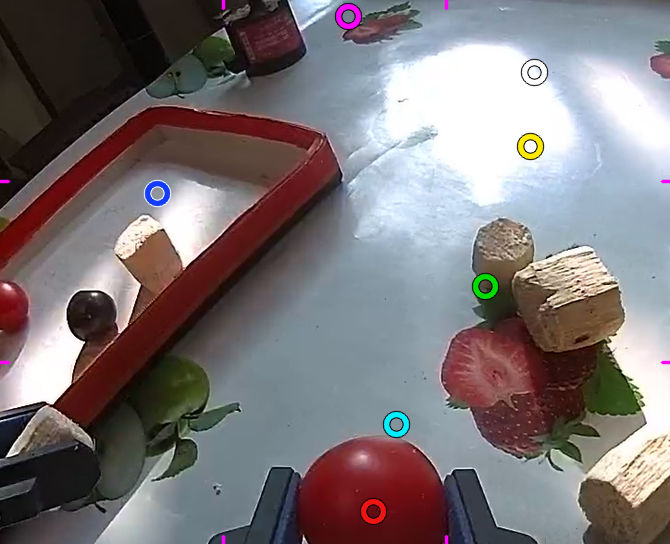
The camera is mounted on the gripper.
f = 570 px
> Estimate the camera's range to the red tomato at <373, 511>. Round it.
approximately 10 cm
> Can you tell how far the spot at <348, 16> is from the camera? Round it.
approximately 52 cm
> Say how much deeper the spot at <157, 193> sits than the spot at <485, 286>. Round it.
approximately 15 cm
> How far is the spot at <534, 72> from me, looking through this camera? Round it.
approximately 34 cm
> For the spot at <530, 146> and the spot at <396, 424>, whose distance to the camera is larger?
the spot at <530, 146>
